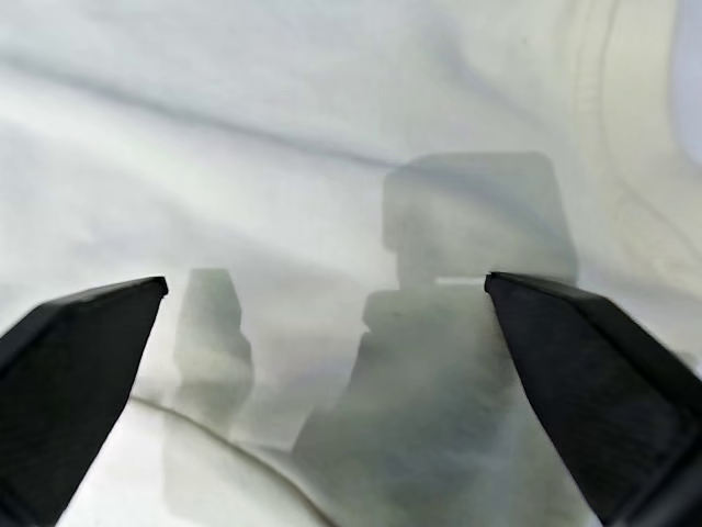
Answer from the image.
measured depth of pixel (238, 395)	104 millimetres
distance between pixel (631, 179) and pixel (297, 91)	112 millimetres
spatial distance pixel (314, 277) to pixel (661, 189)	107 millimetres
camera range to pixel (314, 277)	108 millimetres
